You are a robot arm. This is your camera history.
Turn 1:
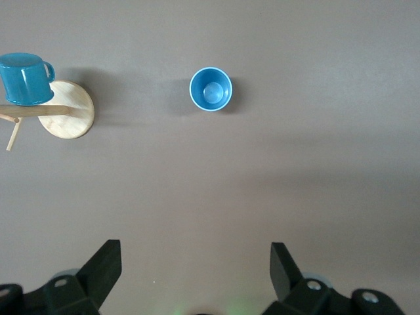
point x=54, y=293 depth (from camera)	10.1 cm
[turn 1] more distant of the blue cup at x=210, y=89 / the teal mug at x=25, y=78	the blue cup
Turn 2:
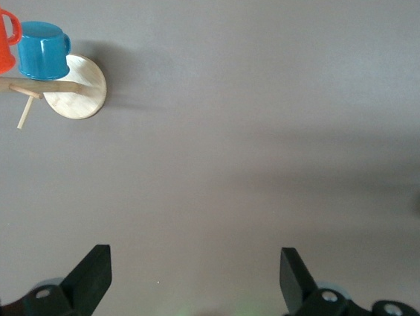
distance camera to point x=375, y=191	63.6 cm
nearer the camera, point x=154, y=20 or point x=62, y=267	point x=154, y=20
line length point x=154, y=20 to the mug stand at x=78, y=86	20.6 cm
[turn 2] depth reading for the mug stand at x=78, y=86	59.0 cm
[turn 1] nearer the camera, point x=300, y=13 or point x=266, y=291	point x=300, y=13
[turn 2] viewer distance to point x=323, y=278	68.8 cm
